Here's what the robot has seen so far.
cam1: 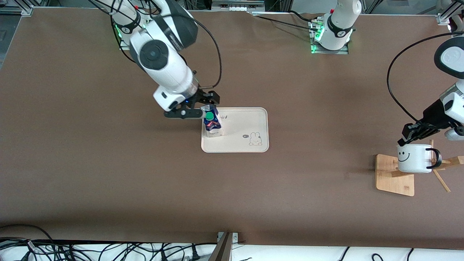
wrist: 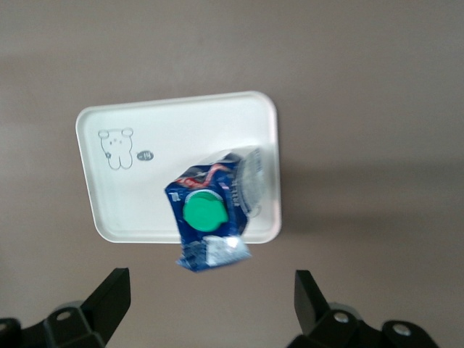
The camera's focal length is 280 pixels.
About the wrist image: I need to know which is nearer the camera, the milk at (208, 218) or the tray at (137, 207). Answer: the milk
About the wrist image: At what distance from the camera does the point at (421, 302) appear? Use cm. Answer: approx. 41.0 cm
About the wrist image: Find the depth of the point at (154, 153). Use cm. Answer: approx. 43.6 cm
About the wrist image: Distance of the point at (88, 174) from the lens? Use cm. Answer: approx. 45.9 cm
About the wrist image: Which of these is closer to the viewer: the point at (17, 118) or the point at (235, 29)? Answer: the point at (235, 29)
